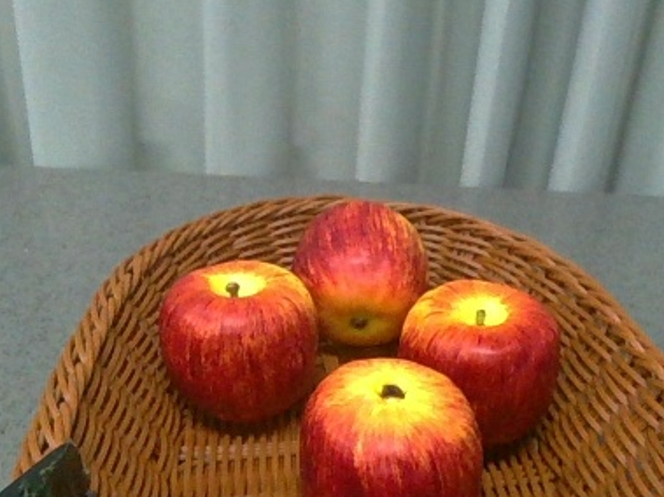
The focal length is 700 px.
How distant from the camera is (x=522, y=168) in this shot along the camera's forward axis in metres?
0.69

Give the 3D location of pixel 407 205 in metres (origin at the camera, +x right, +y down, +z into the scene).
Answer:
(0.044, -0.024, 0.417)

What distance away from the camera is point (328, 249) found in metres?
0.34

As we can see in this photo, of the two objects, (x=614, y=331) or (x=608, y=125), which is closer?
(x=614, y=331)

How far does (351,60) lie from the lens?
2.123 feet

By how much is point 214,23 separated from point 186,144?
134 millimetres

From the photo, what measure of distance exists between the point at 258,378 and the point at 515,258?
0.17 m

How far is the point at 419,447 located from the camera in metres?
0.23

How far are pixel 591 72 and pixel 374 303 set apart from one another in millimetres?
394

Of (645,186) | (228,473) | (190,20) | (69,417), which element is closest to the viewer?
(69,417)

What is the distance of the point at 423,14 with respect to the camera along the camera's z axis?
62.1 cm

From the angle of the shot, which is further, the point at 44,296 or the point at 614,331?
the point at 44,296

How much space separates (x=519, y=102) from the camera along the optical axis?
0.65 metres

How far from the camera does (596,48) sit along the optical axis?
614 mm

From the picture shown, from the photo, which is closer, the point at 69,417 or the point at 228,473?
the point at 69,417

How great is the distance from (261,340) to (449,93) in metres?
0.44

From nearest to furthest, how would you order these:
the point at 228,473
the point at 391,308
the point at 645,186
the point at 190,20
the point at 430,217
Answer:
the point at 228,473
the point at 391,308
the point at 430,217
the point at 190,20
the point at 645,186

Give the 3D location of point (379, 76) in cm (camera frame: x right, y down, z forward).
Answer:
(4.0, -14.9, 62.4)

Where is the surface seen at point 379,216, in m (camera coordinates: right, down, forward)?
(0.023, -0.016, 0.354)

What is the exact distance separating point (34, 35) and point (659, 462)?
577mm

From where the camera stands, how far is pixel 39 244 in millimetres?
503

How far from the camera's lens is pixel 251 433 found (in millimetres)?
312

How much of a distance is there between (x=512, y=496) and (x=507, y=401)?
0.136ft
